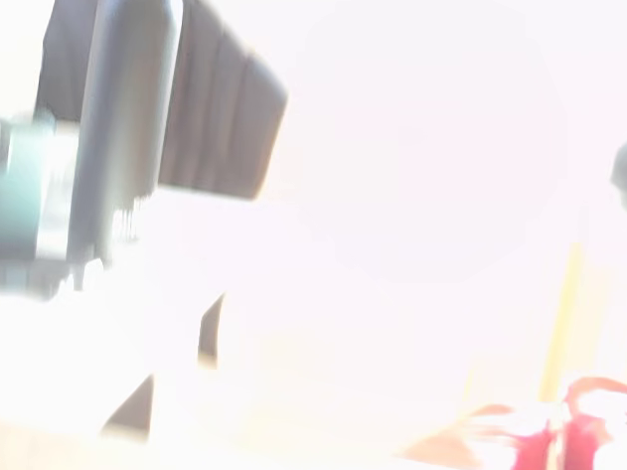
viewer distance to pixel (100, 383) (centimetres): 69
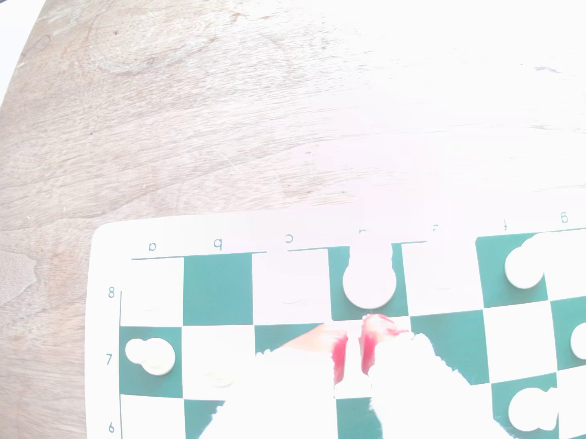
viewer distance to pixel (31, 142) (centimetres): 31
